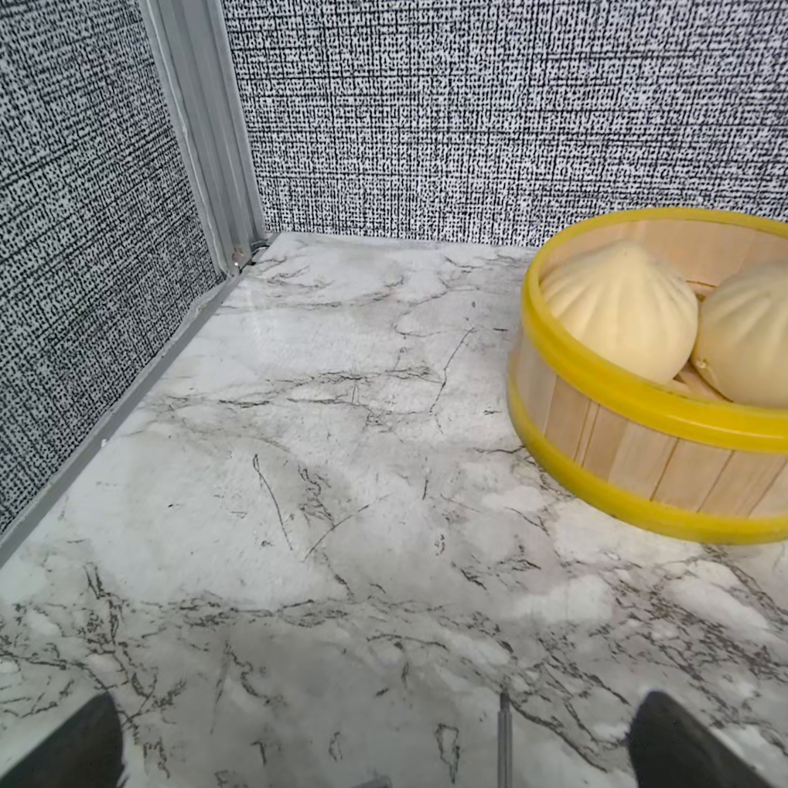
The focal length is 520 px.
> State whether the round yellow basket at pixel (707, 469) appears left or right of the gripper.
Right.
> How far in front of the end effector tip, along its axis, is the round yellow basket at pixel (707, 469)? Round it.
10 cm.
